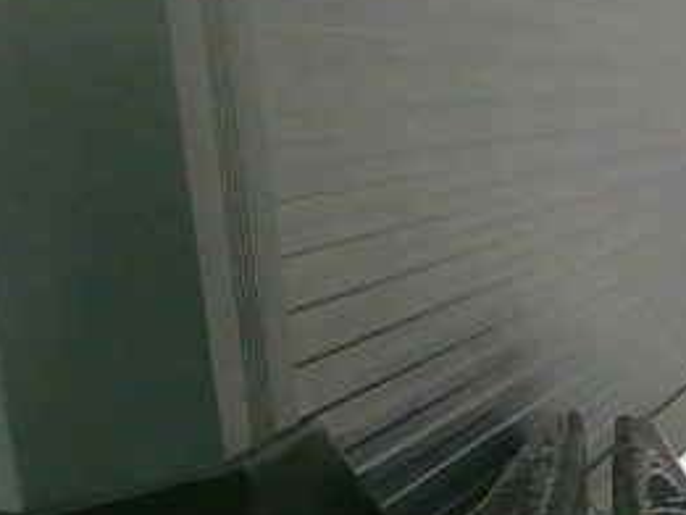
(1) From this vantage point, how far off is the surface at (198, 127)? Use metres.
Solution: 0.091 metres
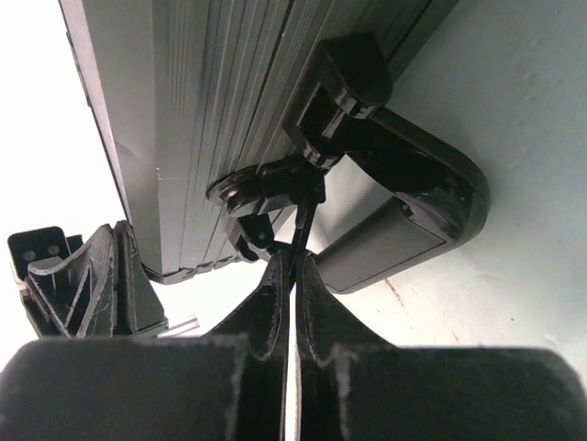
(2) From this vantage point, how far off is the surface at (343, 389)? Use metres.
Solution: 0.033 metres
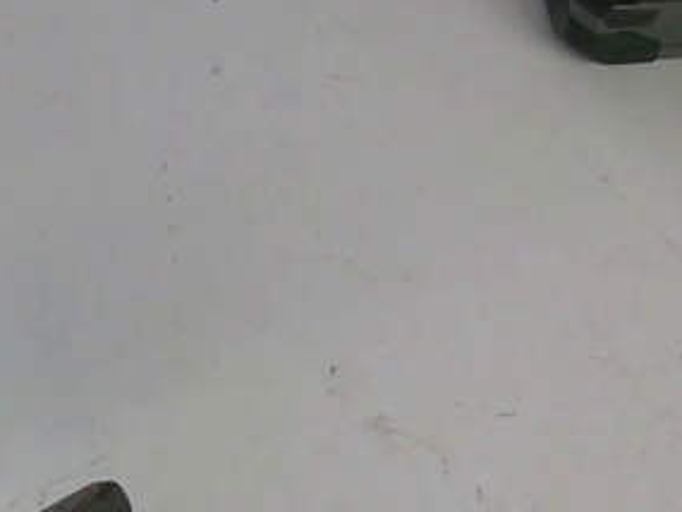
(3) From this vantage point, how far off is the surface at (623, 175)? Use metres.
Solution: 0.497 metres
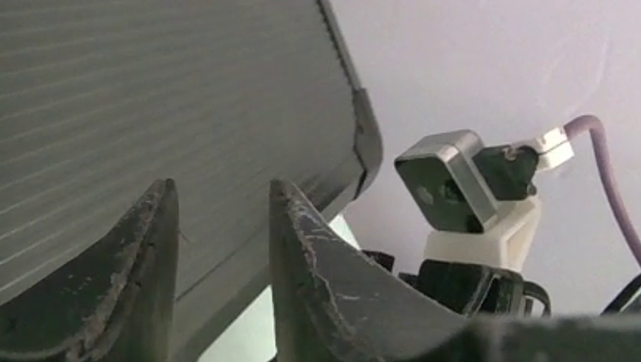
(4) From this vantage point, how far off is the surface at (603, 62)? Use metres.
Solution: 0.503 metres
